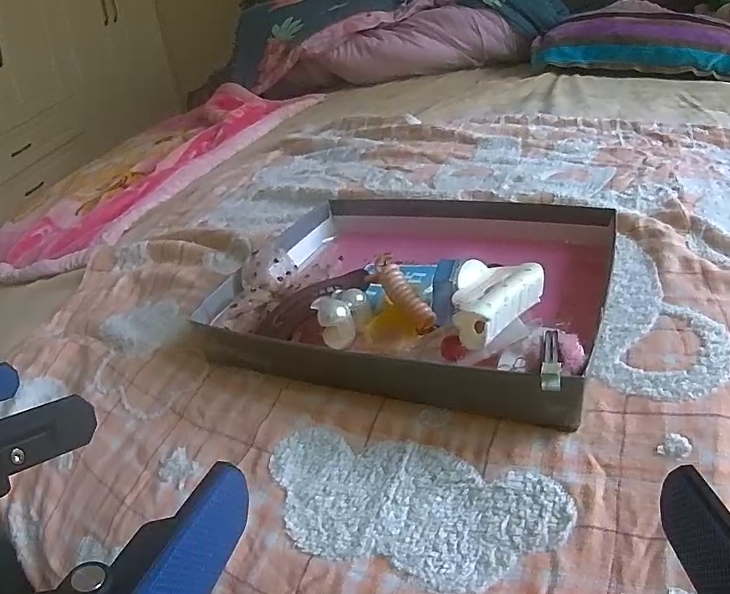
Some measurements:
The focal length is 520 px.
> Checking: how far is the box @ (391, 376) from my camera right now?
12.3 in
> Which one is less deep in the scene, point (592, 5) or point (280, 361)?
point (280, 361)
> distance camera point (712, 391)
10.1 in
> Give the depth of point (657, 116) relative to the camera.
30.2 in
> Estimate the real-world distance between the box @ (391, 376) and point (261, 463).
4.0 in
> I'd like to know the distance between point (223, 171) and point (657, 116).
31.4 in
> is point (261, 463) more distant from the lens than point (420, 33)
no
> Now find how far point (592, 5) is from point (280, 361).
78.2 in
